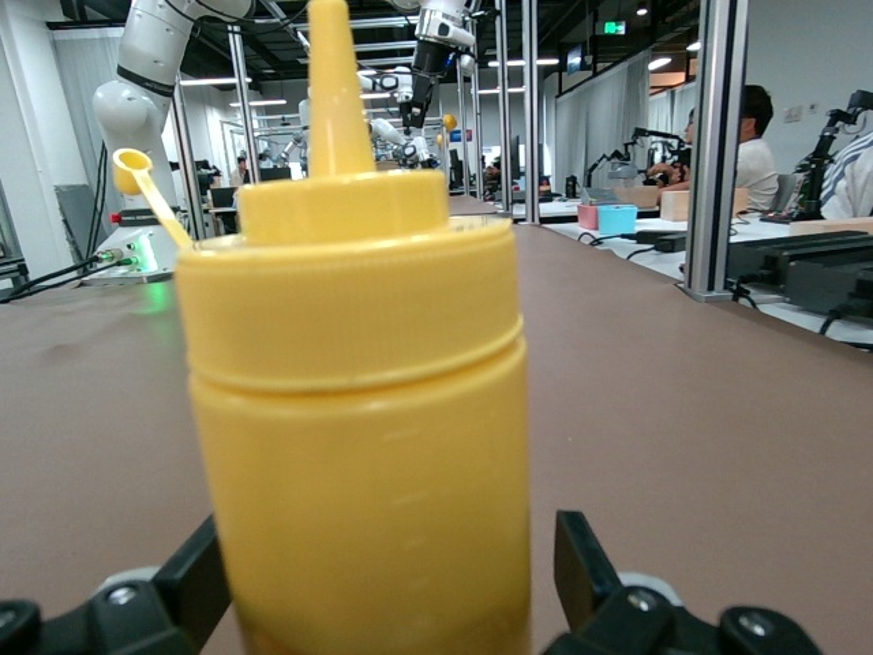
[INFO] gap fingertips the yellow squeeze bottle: 4 inches
